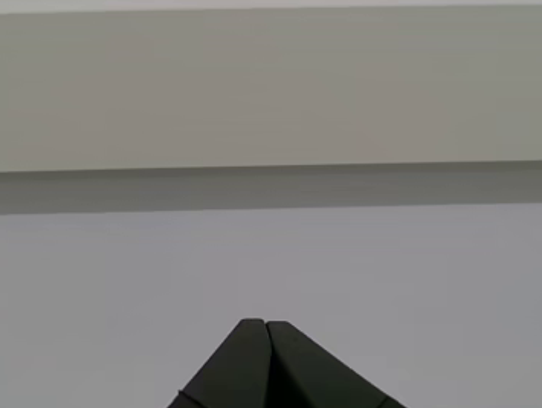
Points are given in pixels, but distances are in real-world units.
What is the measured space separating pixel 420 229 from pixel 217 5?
26.4 centimetres

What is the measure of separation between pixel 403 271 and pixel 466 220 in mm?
71

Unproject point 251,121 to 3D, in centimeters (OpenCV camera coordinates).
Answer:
(-1.5, -6.0, 44.0)

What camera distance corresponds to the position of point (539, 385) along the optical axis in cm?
60.3

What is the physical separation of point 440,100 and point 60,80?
276mm

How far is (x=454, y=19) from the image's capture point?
43.3 cm

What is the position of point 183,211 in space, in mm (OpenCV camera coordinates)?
(-77, 7, 518)

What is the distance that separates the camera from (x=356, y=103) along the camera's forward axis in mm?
445

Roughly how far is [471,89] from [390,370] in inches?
11.15

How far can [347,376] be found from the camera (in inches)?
3.18

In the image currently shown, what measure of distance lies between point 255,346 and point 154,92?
35.9 centimetres

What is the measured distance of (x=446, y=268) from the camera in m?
0.560

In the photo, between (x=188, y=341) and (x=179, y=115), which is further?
(x=188, y=341)

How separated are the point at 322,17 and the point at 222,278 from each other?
244 mm

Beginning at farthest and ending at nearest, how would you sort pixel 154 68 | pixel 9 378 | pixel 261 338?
pixel 9 378, pixel 154 68, pixel 261 338

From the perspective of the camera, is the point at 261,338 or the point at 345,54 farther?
the point at 345,54

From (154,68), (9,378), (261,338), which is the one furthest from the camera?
(9,378)

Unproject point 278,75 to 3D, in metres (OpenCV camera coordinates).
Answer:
(0.005, -0.091, 0.432)

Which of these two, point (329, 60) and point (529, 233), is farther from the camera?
point (529, 233)

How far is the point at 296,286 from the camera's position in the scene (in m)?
0.552

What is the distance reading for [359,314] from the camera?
56.7 centimetres

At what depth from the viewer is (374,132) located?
45.3cm

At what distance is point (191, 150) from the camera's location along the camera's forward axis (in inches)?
17.37
